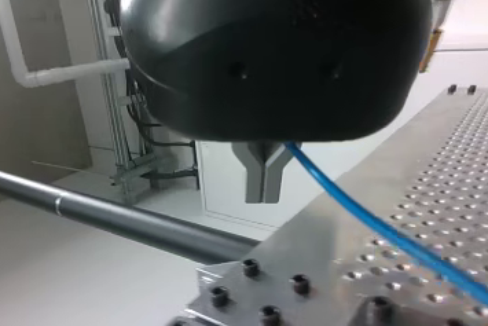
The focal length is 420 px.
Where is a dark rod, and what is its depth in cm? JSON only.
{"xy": [209, 246], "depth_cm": 32.9}
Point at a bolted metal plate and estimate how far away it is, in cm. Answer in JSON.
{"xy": [433, 182], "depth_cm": 34.3}
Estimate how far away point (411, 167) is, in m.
0.379
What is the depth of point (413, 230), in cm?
26.8
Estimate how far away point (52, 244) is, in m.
1.739
